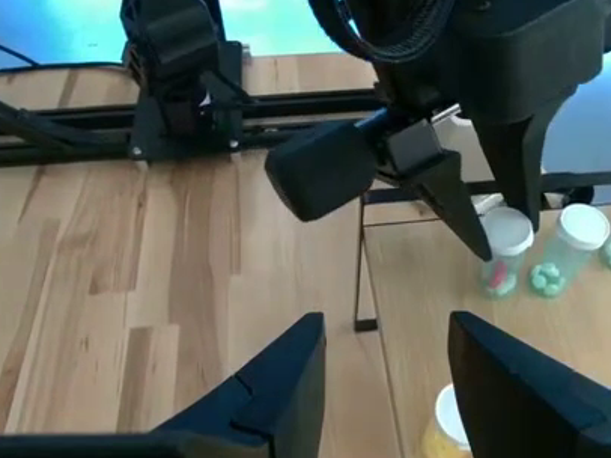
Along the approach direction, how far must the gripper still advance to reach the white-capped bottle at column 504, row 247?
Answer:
15.5 centimeters.
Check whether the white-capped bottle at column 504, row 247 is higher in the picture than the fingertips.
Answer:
Yes.
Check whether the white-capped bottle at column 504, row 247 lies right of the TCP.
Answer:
Yes.
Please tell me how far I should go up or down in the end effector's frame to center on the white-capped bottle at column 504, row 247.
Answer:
Down by 3.9 centimeters.
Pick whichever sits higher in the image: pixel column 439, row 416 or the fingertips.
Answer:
The fingertips.
